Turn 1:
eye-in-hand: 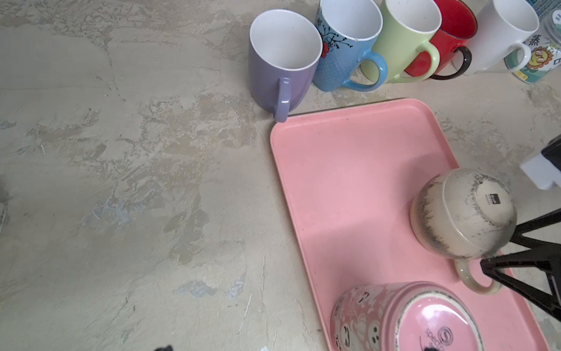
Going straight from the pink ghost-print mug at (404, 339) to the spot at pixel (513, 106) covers 19.8 inches.
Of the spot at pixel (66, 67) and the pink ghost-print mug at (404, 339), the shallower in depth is the pink ghost-print mug at (404, 339).
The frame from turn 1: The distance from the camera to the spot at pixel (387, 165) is 14.5 inches.
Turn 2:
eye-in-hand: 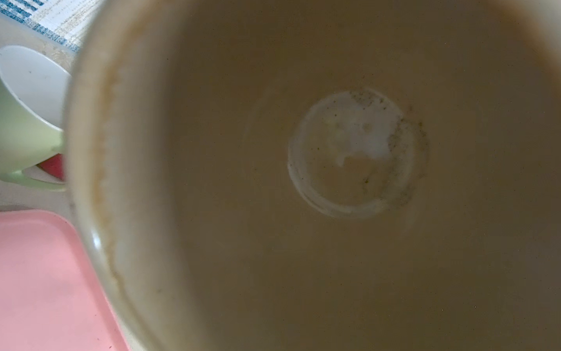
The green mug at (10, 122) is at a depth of 9.0 inches.
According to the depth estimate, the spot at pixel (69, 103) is 2.4 inches from the camera.
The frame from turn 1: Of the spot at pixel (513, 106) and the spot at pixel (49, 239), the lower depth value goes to the spot at pixel (49, 239).
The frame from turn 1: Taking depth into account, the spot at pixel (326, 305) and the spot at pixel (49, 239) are 11.6 inches apart.
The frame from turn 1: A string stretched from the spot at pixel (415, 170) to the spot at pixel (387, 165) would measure 1.8 inches.
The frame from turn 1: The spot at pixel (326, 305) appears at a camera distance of 11.3 inches.
